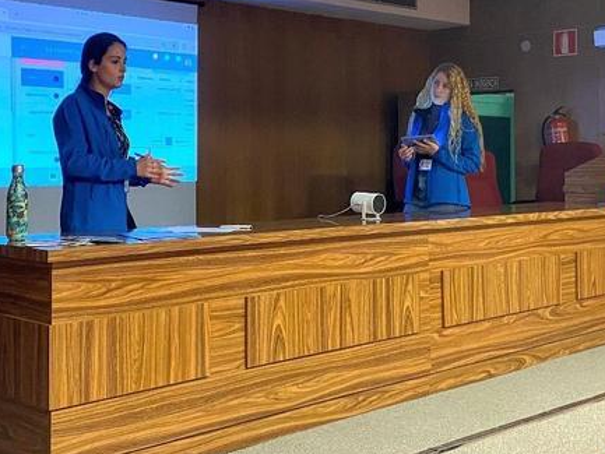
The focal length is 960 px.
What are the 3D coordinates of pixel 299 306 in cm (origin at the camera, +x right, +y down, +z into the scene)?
(-1, 28, 339)

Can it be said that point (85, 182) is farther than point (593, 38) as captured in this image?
No

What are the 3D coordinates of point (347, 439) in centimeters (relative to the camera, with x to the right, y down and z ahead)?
(16, 74, 332)

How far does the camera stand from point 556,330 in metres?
4.68

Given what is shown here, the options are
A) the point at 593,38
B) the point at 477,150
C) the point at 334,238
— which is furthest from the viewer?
the point at 593,38

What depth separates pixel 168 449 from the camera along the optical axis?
298 cm

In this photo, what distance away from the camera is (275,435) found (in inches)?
131

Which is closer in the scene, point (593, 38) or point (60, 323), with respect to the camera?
point (60, 323)

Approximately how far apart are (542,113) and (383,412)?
4470 millimetres

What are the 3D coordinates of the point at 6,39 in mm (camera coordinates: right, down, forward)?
(-1748, -1104, 5657)

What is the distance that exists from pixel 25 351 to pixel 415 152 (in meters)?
2.45

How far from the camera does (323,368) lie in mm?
3476

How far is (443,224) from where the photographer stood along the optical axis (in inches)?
157

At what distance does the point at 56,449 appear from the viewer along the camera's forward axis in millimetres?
2679

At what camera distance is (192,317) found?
304 cm

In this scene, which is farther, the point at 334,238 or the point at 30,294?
the point at 334,238

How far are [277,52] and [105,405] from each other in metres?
4.87

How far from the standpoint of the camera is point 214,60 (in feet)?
22.6

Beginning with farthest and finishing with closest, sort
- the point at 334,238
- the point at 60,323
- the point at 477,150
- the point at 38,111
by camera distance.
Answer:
the point at 38,111 → the point at 477,150 → the point at 334,238 → the point at 60,323

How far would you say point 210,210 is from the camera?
6.90 m

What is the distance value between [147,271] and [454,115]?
2138mm

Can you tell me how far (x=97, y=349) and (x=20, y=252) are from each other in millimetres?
358

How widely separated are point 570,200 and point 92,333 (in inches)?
136
